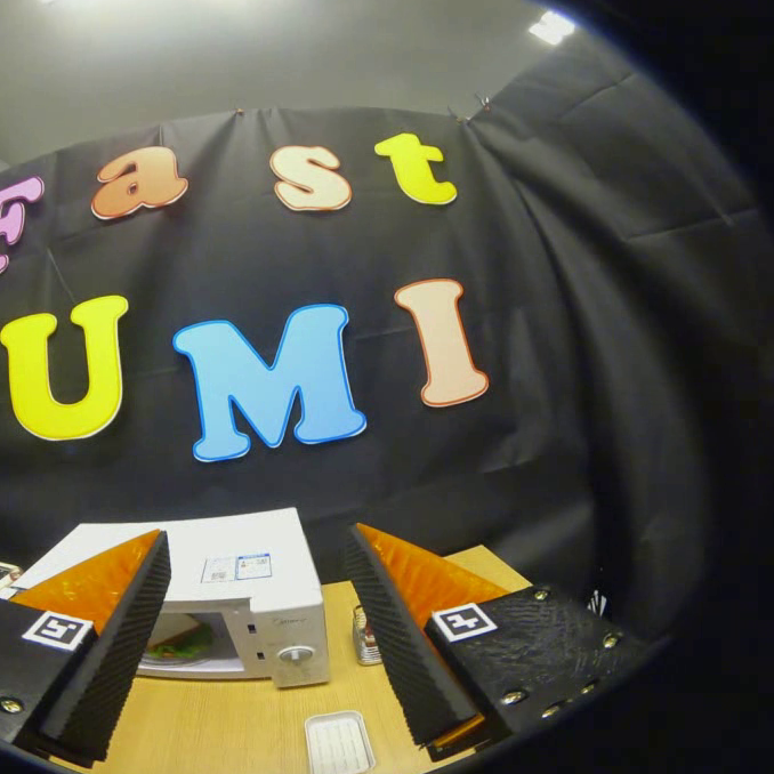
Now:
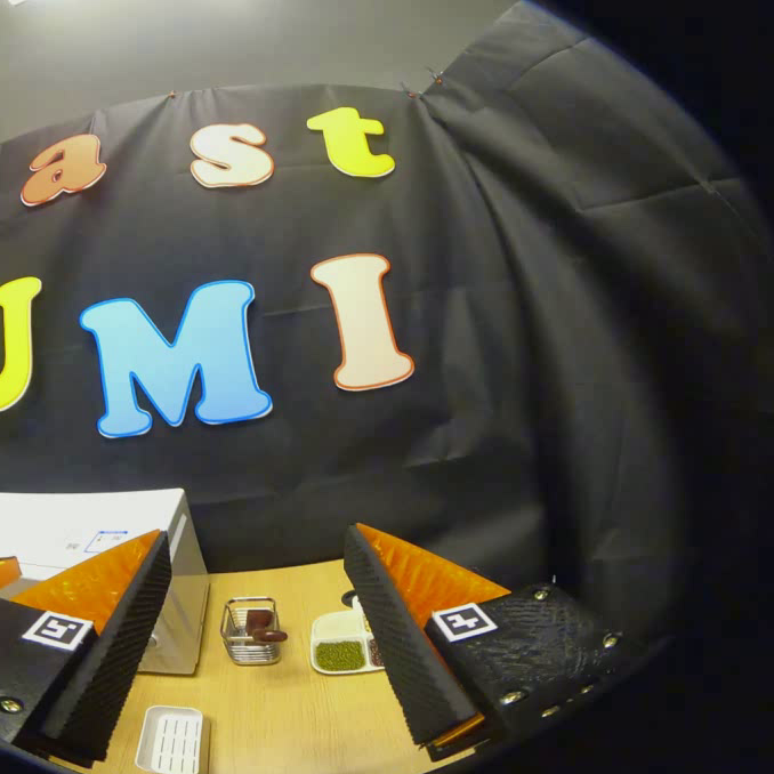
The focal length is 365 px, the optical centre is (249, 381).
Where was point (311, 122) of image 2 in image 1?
[378, 148]
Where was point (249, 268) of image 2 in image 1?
[337, 292]
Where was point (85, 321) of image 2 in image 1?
[178, 343]
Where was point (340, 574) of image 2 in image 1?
hidden
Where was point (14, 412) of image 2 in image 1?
[99, 438]
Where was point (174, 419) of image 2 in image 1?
[273, 441]
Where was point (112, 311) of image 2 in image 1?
[207, 333]
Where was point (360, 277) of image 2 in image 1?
[438, 301]
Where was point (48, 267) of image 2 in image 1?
[132, 286]
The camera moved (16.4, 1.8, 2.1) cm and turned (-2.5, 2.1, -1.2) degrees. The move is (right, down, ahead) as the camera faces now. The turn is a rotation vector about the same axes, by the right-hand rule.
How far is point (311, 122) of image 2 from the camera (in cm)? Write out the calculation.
Same point in image 1: (378, 148)
Lens distortion: too large to triangulate
Depth by eye ≈ 67.6 cm
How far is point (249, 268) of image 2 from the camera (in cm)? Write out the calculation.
Same point in image 1: (337, 292)
Lens distortion: too large to triangulate
Depth by eye ≈ 67.9 cm
